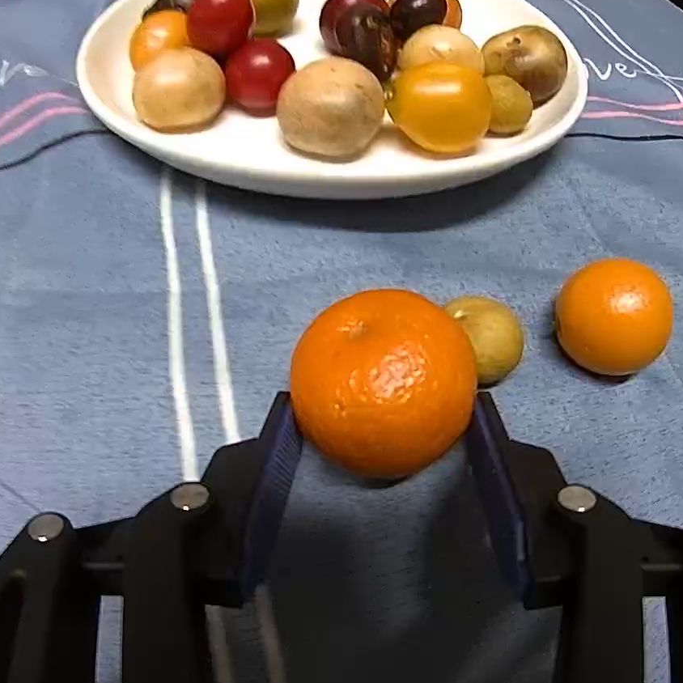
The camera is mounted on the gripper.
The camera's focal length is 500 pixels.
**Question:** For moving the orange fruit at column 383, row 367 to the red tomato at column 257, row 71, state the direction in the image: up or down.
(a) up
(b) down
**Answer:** a

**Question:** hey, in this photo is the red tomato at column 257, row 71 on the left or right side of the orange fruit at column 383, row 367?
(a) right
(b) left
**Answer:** b

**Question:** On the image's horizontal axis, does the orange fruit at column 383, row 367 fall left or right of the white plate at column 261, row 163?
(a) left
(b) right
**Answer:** b

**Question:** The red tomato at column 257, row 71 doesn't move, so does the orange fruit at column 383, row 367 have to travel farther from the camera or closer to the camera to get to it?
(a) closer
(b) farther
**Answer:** b

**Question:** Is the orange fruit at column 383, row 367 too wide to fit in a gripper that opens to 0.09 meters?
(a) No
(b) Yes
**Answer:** a

